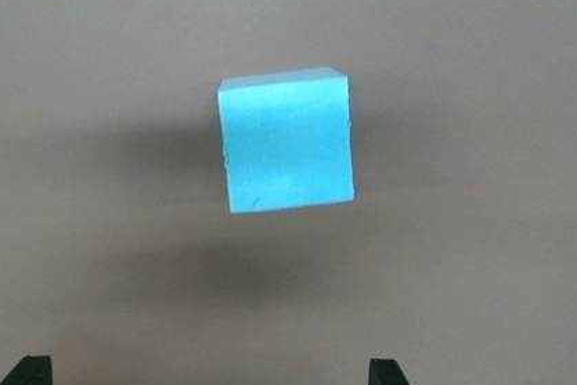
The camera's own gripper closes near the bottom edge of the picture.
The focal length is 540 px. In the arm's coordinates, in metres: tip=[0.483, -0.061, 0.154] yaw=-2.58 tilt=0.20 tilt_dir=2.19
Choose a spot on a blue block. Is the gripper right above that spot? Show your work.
Blue block: pixel (284, 121)
Where the gripper would land: (225, 194)
Offset right in the image ≈ 0.031 m
Offset up in the image ≈ 0.056 m
Image right, in the arm's axes = (cos(yaw), sin(yaw)) = (cos(-2.58), sin(-2.58)) = (-0.846, -0.533)
Image up, in the arm's axes = (-sin(yaw), cos(yaw)) = (0.533, -0.846)
Move = offset right × image right + offset up × image up = 0.031 × (-0.846, -0.533) + 0.056 × (0.533, -0.846) = (0.004, -0.064) m
Target = tip + move = (0.483, -0.061) + (0.004, -0.064) = (0.487, -0.125) m
Distance to move = √(0.004² + (-0.064)²) = 0.064 m
Lined up (within 0.02 m)? 0.064 ≥ 0.02, so no
